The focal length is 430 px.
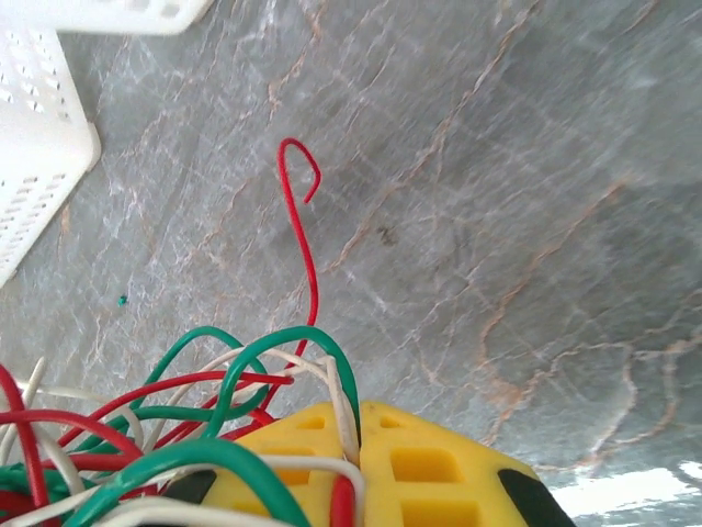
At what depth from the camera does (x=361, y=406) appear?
0.087 metres

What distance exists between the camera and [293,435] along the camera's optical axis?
0.074 metres

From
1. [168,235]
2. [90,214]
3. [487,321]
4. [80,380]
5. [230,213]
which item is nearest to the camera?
[487,321]

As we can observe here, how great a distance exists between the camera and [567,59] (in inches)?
4.42

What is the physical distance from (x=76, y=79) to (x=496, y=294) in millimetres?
271

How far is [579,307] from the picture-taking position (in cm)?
11.5

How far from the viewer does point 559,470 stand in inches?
4.75

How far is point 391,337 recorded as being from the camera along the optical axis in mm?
148

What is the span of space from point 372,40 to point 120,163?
6.48 inches

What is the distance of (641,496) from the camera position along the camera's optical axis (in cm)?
11.0

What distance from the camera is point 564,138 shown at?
0.374 ft

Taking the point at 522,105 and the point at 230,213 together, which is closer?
the point at 522,105

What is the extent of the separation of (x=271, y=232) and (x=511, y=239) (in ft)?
0.312

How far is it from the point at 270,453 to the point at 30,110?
0.222 meters

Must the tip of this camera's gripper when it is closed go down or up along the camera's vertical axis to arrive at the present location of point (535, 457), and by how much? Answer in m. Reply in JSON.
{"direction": "down", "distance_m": 0.022}

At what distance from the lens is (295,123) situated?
0.164 m

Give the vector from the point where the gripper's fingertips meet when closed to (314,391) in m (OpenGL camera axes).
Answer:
(-0.017, -0.017, -0.076)

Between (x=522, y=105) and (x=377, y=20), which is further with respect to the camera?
(x=377, y=20)

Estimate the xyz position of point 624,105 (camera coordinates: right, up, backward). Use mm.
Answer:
(67, 38, -106)

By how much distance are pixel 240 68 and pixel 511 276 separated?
137mm

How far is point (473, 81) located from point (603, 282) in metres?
0.068

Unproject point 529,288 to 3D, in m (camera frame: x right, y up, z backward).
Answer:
(0.049, -0.008, -0.122)

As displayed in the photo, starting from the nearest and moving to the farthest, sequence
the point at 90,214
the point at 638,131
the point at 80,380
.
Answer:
the point at 638,131, the point at 90,214, the point at 80,380

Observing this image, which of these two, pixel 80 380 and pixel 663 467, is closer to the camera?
pixel 663 467

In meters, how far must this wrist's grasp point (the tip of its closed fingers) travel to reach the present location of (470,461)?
0.033

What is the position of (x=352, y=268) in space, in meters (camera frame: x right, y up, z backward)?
(-0.001, -0.003, -0.155)

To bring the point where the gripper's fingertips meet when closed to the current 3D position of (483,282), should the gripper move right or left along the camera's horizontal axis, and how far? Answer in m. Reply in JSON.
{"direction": "right", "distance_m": 0.038}
